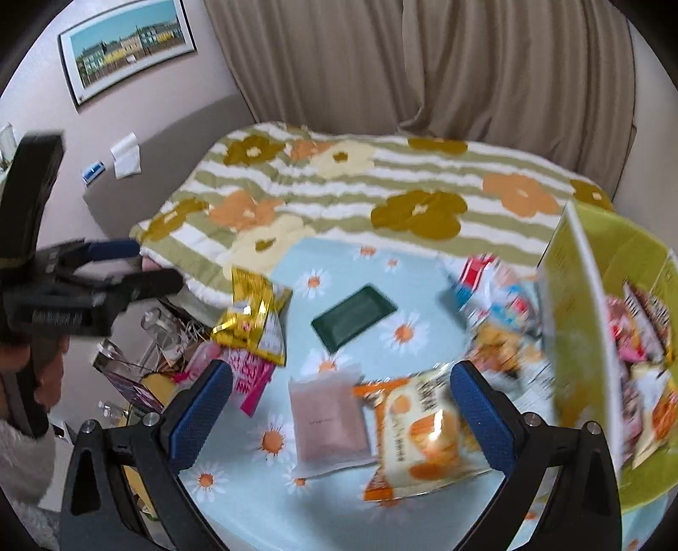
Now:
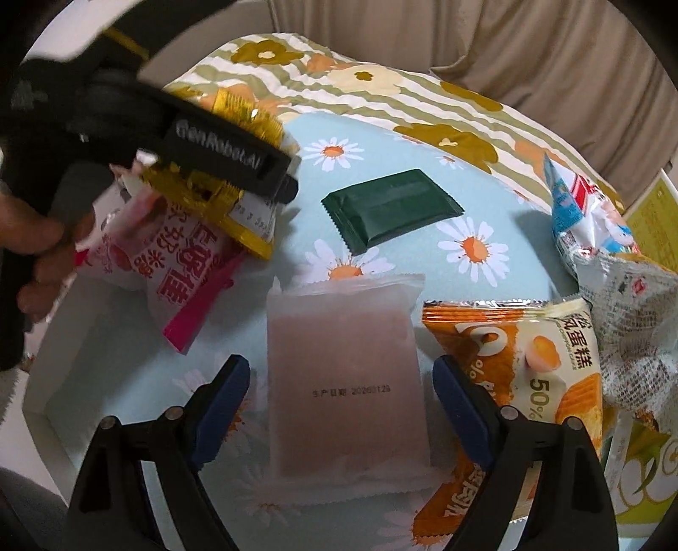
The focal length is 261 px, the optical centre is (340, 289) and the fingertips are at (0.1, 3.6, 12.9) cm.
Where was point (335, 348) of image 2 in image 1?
[319, 405]
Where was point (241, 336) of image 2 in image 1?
[279, 405]
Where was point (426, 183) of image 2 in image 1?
[371, 296]
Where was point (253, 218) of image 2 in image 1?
[271, 346]
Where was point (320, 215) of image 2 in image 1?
[310, 333]
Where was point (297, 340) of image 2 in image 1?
[302, 404]
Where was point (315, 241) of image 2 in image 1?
[310, 350]
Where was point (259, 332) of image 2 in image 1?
[287, 401]
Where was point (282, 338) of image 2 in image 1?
[296, 402]
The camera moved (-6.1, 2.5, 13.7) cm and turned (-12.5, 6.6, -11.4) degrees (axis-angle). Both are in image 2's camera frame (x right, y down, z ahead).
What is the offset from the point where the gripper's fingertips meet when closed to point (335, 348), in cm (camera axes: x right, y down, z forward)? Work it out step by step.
Same point in image 1: (319, 405)
Lens distortion: too large to triangulate
Depth by eye ≈ 10.8 cm
Right of the camera = (x - centre x) * depth / focal length = (335 - 340) * 10.8 / 261 = -0.2 cm
Down from the camera = (y - centre y) * depth / focal length = (348 - 289) * 10.8 / 261 = 2.4 cm
From the fingertips = (right, down, depth) - fingertips = (-0.2, 2.4, 10.8) - (0.1, 3.6, 12.9) = (-0.3, -1.2, -2.1) cm
Between the fingers? maybe
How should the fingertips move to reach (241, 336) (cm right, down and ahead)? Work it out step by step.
Same point in image 1: (279, 405)
Lens distortion: small
Corrected for the turn = (279, 405) rotated by (12.5, -6.6, 11.4) degrees = (236, 329)
Disparity in y = 329 - 336 = -7 px, too small to triangulate
Depth by eye ≈ 13.4 cm
Right of the camera ≈ -5.4 cm
Down from the camera ≈ 2.6 cm
From the fingertips = (right, down, depth) - fingertips = (-5.4, 2.6, 13.4) - (0.1, 3.6, 12.9) = (-5.5, -1.0, 0.5) cm
Between the fingers? no
